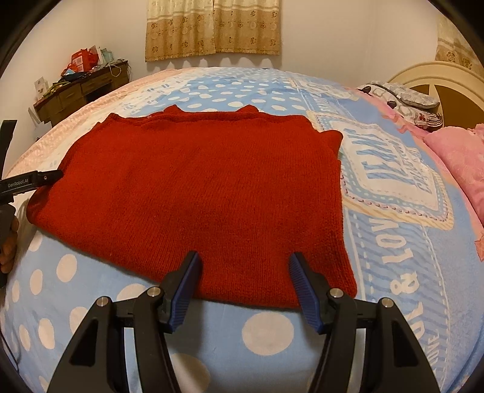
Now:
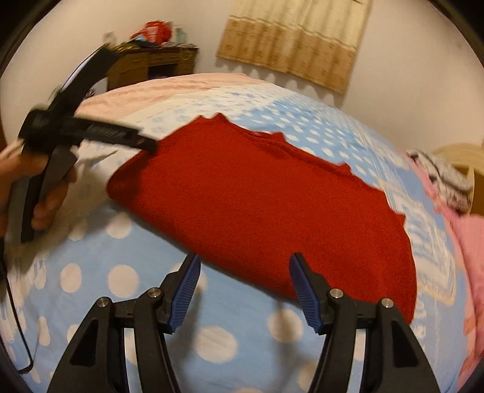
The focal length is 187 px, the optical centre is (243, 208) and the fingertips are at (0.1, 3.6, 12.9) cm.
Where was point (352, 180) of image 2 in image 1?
[254, 118]
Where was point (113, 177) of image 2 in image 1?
[27, 207]
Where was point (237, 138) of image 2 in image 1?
[124, 129]
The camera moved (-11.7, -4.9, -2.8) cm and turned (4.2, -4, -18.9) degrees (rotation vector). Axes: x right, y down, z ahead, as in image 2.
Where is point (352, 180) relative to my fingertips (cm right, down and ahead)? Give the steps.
In image 1: (254, 118)
Lens distortion: too large to triangulate
Depth by eye ≈ 28.8 cm
Right of the camera ≈ 19.5 cm
Down from the camera ≈ -4.9 cm
From the fingertips = (right, down, depth) - fingertips = (19.5, -4.9, 28.8) - (0.1, 3.6, 12.9) = (19.4, -8.5, 15.9) cm
Would closing now pinch that exact spot? no
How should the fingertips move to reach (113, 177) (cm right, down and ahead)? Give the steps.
In image 1: (27, 207)
Lens distortion: too large to triangulate
Depth by eye ≈ 16.1 cm
Right of the camera ≈ -13.8 cm
Down from the camera ≈ -3.3 cm
From the fingertips = (right, down, depth) - fingertips = (-13.8, -3.3, 16.1) - (0.1, 3.6, 12.9) = (-13.9, -6.9, 3.2) cm
Would closing now pinch that exact spot? no
